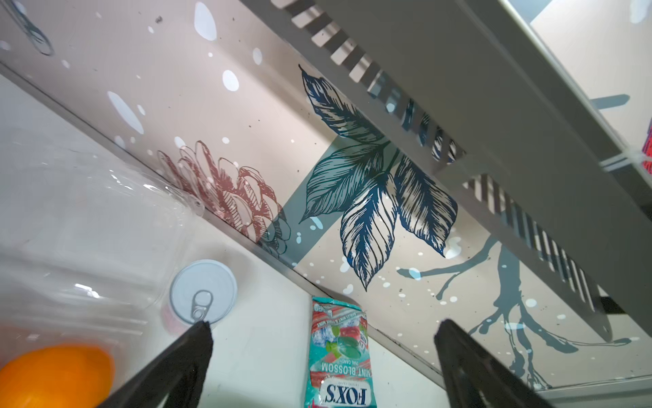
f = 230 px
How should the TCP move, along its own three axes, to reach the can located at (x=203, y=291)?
Left 0.147 m, down 0.124 m and forward 0.136 m.

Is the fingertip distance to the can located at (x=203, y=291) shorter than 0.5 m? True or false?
True.

